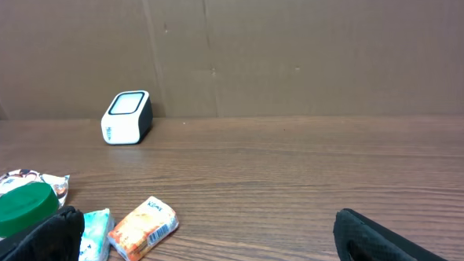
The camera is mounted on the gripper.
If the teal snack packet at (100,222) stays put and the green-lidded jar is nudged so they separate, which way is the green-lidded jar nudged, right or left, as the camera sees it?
left
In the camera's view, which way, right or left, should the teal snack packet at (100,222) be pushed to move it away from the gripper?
left
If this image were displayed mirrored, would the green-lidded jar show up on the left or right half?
right
